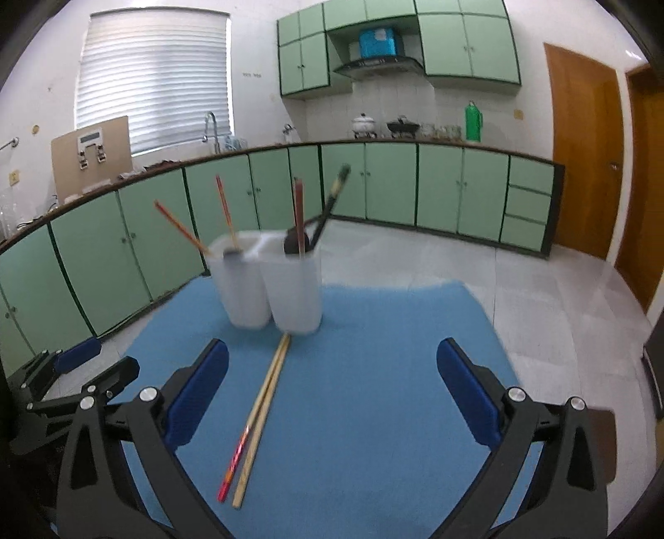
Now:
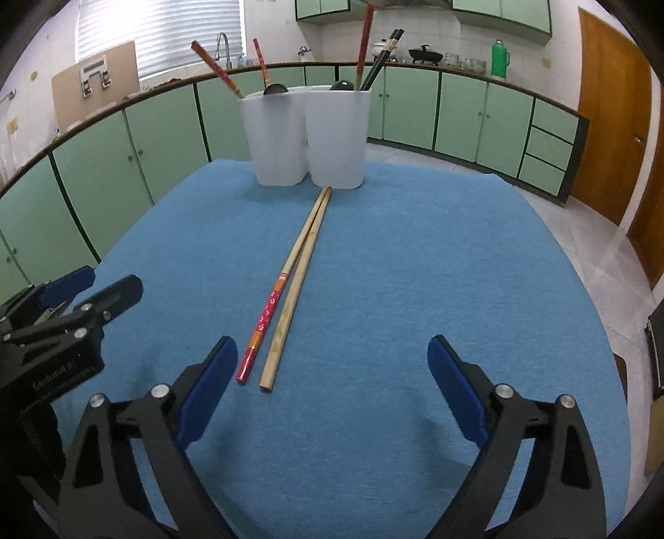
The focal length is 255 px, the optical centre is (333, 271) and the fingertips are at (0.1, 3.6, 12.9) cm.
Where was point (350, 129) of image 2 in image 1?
[301, 289]
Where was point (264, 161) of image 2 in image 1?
[232, 309]
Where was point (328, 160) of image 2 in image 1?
[286, 312]
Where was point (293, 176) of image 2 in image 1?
[259, 320]
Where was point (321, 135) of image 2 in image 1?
[277, 293]
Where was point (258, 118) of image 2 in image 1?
[222, 274]
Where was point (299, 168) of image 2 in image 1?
[263, 313]
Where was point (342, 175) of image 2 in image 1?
[300, 322]
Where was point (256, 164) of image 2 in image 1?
[226, 307]
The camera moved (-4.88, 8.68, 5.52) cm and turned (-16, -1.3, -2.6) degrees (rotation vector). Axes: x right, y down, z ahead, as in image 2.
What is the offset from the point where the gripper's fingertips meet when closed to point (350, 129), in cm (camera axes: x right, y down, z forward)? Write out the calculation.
Same point in image 1: (301, 289)
Lens distortion: too large to triangulate
Depth by eye: about 24.2 cm
Right of the camera: about 1.8 cm
Down from the camera: about -15.1 cm
Offset = (right, down, depth) - fingertips = (1.8, -15.1, 24.2) - (0.1, 3.6, 12.9) = (1.7, -18.7, 11.3) cm
Would the fingertips close on that exact spot? no
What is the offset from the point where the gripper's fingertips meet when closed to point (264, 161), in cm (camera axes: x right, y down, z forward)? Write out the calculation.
Same point in image 1: (232, 309)
Lens distortion: too large to triangulate
Depth by eye: about 28.4 cm
Right of the camera: about -8.4 cm
Down from the camera: about -13.6 cm
Offset = (right, down, depth) - fingertips = (-8.4, -13.6, 28.4) - (0.1, 3.6, 12.9) = (-8.5, -17.2, 15.5) cm
Would the fingertips close on that exact spot? no
